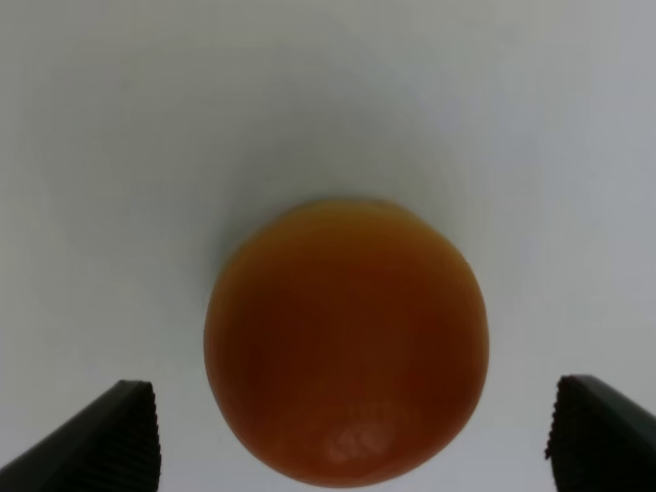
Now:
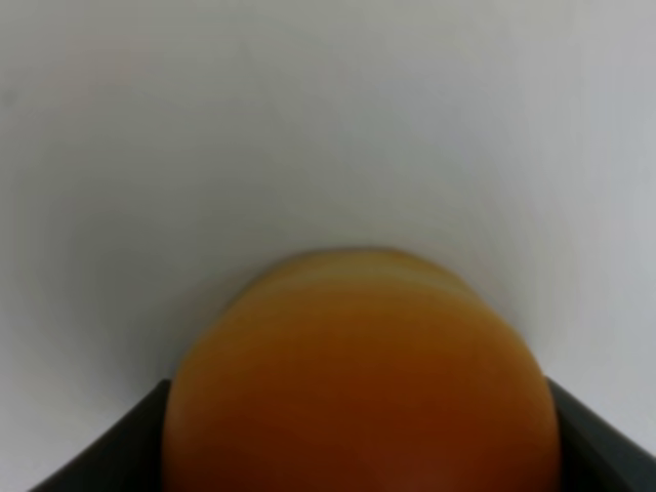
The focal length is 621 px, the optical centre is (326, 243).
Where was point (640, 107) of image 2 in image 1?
[552, 120]
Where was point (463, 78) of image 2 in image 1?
[432, 91]
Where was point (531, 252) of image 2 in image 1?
[476, 221]
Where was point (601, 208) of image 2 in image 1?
[526, 192]
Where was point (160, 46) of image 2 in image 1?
[233, 53]
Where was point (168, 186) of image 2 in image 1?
[226, 149]
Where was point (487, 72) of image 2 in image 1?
[448, 88]
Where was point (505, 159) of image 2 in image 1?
[459, 150]
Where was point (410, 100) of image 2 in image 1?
[396, 103]
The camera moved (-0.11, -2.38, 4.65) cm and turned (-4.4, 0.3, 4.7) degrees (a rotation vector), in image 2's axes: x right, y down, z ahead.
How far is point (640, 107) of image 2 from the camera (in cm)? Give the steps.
Match in image 1: (552, 120)
Lens distortion: small
Without the rotation = (552, 120) rotated by (4.4, -0.3, -4.7) degrees = (540, 51)
Disparity in x = 540 − 640 = -100 px
Pixels from centre = 540 − 326 = 214 px
Depth = (focal length × move right − pixels from centre × move ahead) / disparity = (621 × (-0.11) − 214 × 4.65) / (-100) = (-68.31 − 995.1) / (-100) = -1063.41 / (-100) = 10.6 cm
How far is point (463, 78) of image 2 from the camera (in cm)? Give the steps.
Match in image 1: (432, 91)
Lens distortion: small
Without the rotation = (432, 91) rotated by (4.4, -0.3, -4.7) degrees = (416, 31)
Disparity in x = 416 − 463 = -47 px
Pixels from centre = 416 − 326 = 90 px
Depth = (focal length × move right − pixels from centre × move ahead) / disparity = (621 × (-0.11) − 90 × 4.65) / (-47) = (-68.31 − 418.5) / (-47) = -486.81 / (-47) = 10.4 cm
